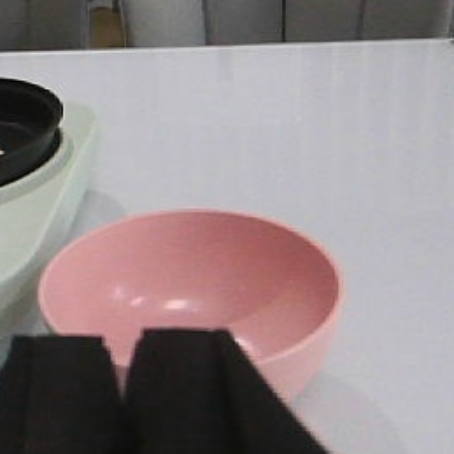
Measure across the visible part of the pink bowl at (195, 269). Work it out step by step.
Physical size ≈ 13.0 cm
Opposite edges: (40, 281), (337, 313)
Size in the image = sqrt((337 - 40)^2 + (313 - 281)^2) = 299 px
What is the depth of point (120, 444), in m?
0.089
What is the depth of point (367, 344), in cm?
42.4
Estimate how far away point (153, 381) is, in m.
0.099
